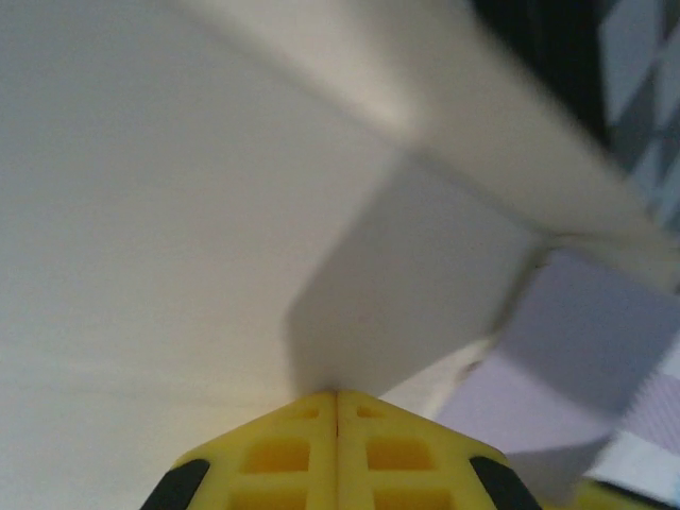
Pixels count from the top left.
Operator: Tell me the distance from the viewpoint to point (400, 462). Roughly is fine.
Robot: 3 inches
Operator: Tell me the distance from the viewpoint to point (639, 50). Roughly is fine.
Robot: 6 inches
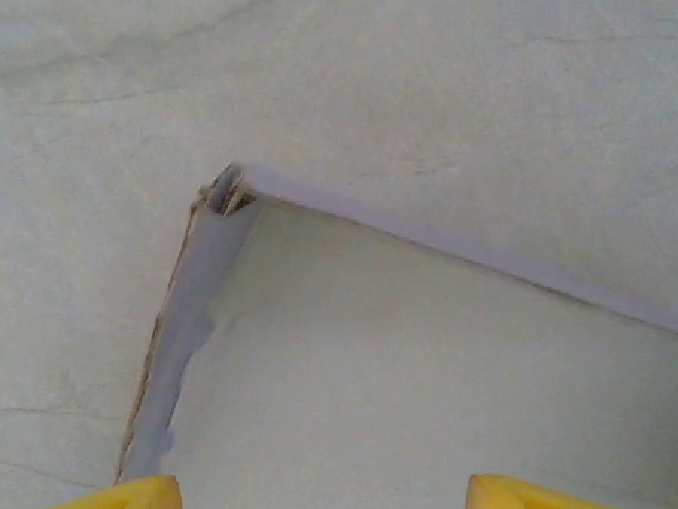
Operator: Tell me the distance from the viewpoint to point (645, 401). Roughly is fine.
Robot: 9 inches
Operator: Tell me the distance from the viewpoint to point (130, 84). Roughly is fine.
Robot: 7 inches
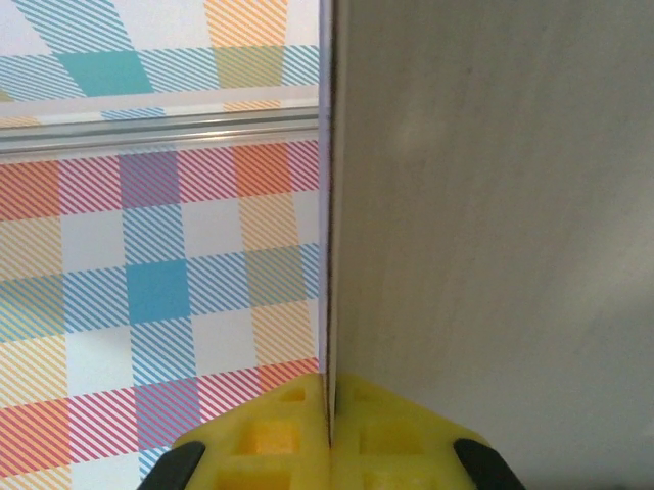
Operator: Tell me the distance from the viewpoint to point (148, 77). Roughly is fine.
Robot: 20 inches
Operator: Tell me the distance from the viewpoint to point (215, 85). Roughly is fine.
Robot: 22 inches
